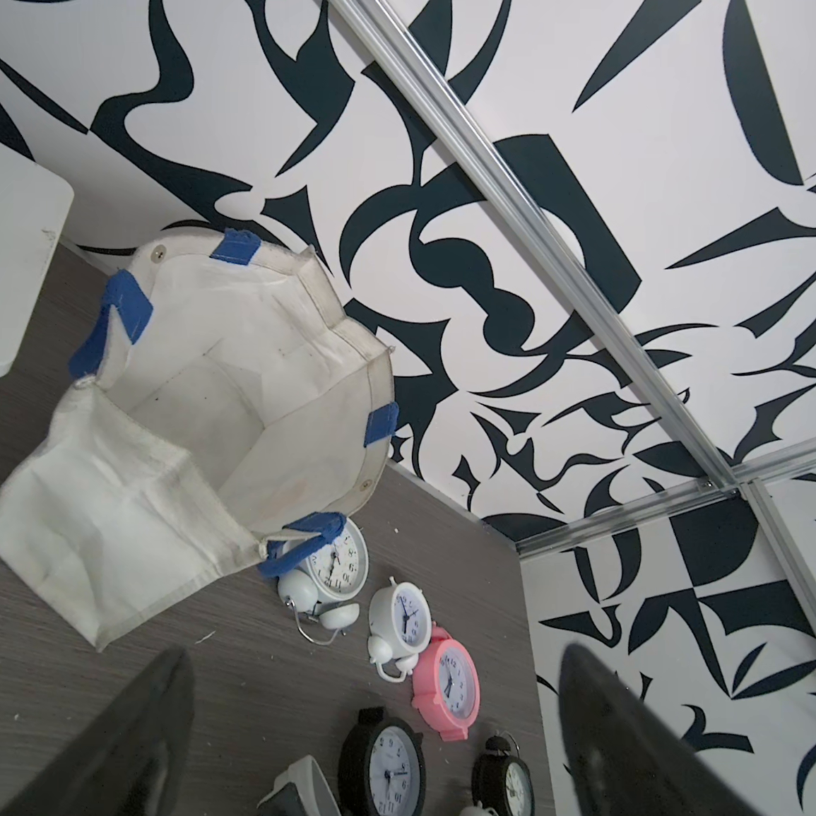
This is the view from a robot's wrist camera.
**With the camera turning leftward, would whatever is at the centre of the current view leave the shot later or earlier than the canvas bag at <138, 522>?**
Earlier.

**A scanner reads this picture one horizontal line at a time, beginning with the bottom line. Which of the black alarm clock at <383, 781> or the white alarm clock at <397, 613> does it reach first?**
The black alarm clock.

